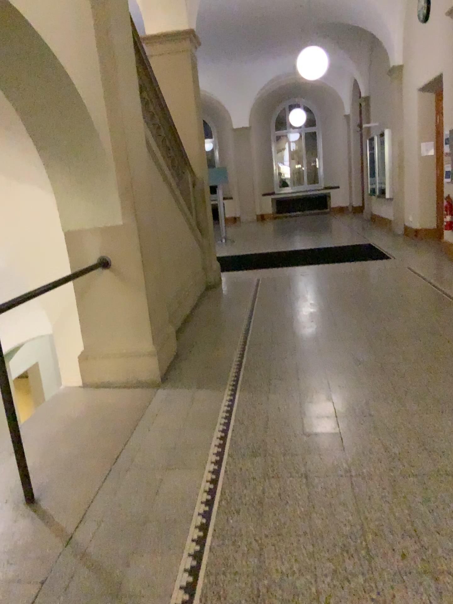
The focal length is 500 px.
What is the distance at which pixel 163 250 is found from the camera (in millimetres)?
4621

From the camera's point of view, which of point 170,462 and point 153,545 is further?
point 170,462

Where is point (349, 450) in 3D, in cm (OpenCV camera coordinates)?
(62, 78, 253)

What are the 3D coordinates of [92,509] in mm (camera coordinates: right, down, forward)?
(-596, 957, 2242)

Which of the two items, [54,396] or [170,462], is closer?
[170,462]

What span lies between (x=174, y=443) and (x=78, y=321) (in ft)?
4.68

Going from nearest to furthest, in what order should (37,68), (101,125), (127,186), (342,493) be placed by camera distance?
(342,493), (37,68), (101,125), (127,186)

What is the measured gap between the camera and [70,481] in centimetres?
247

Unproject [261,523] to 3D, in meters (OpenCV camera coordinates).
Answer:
(0.15, 0.94, 2.06)

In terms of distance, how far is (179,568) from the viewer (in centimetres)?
186

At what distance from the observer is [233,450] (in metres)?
2.65

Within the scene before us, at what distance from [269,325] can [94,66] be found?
2656mm

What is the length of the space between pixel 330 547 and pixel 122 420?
62.9 inches

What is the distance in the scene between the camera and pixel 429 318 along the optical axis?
15.1 feet

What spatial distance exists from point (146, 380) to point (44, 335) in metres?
0.80

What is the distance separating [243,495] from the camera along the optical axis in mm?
2256

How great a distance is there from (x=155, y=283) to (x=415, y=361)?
2.03 m

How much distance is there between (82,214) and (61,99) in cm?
82

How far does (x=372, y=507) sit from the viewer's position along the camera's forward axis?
2.09m

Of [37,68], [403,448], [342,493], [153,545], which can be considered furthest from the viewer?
[37,68]

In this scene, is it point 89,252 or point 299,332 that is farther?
point 299,332

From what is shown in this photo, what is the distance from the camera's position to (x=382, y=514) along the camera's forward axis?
2049 millimetres

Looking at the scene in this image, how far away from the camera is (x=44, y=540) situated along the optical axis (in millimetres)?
2080
